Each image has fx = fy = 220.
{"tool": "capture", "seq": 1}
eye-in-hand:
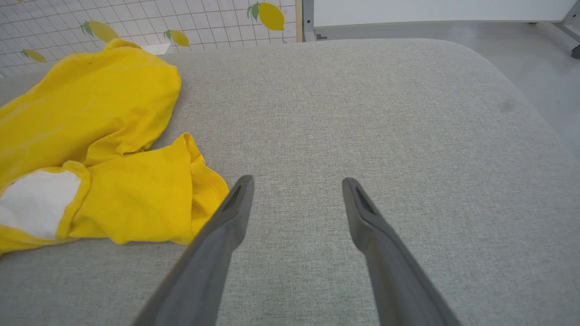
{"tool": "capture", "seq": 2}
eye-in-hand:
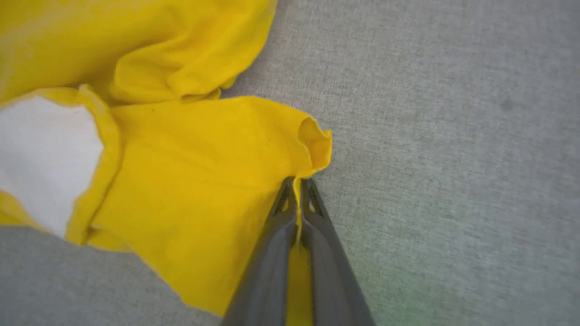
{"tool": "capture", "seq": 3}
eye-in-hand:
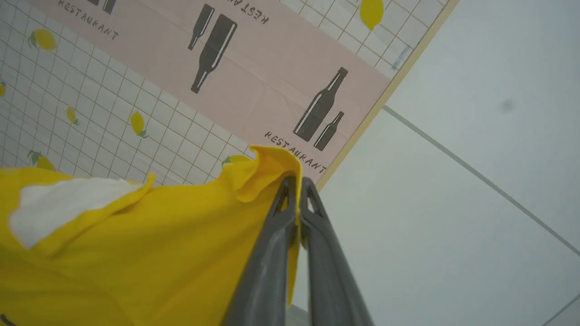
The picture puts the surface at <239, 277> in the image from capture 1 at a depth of 153 mm.
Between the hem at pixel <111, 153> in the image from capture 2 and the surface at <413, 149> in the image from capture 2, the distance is 126 mm.
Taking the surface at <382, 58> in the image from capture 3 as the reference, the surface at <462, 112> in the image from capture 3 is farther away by 190 mm.
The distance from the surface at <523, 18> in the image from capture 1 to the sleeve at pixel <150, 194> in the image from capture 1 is 1512 mm.
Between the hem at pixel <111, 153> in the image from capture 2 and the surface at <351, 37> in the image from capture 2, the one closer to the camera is the hem at pixel <111, 153> in the image from capture 2.
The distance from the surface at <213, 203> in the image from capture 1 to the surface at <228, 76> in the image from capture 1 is 185 mm.
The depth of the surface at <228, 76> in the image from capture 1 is 290 mm.
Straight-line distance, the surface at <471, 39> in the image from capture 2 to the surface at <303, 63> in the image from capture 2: 82 mm.
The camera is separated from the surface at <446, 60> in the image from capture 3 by 638 mm.
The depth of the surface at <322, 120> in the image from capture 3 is 525 mm.
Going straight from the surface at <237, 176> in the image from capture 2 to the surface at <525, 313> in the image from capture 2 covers 125 mm.
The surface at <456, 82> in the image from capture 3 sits 651 mm from the camera.
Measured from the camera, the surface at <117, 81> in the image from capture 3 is 535 mm away.
